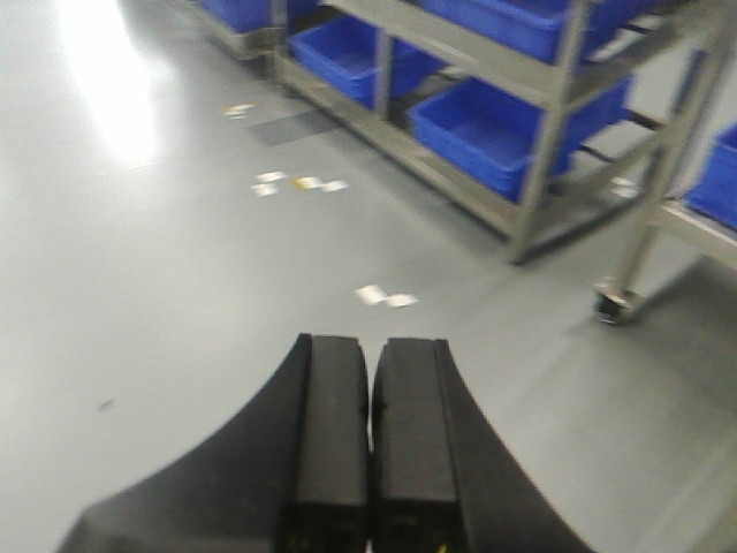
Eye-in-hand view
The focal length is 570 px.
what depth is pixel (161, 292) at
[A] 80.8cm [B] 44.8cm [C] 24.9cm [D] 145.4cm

[D]

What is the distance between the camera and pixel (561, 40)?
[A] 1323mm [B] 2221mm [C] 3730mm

[A]

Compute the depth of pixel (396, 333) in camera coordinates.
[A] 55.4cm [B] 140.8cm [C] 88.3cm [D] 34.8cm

[B]

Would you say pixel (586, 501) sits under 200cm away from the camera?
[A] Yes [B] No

[A]

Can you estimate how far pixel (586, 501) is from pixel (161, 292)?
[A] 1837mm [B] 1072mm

[B]

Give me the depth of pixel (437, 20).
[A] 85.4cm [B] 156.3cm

[B]

